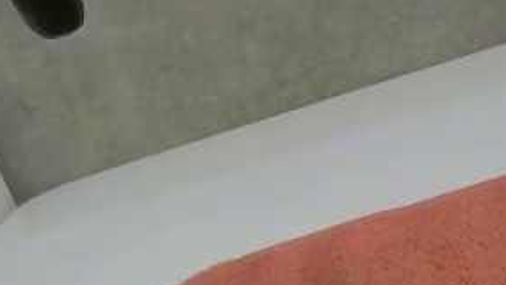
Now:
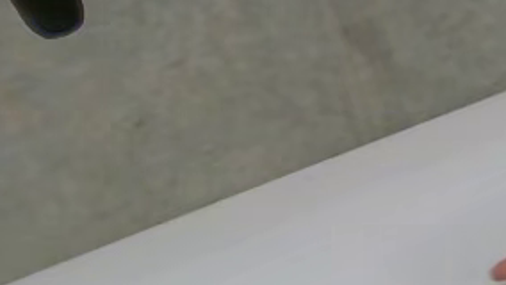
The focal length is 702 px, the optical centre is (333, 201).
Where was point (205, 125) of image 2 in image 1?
out of view
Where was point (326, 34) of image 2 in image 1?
out of view
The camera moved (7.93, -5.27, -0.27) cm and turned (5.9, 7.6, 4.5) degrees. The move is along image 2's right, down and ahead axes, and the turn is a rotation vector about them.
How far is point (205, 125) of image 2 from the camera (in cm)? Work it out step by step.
Same point in image 1: out of view, so can't triangulate
Depth by eye ≈ 69.1 cm
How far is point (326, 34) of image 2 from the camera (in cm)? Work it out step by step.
Same point in image 1: out of view, so can't triangulate
Depth by eye ≈ 69.9 cm
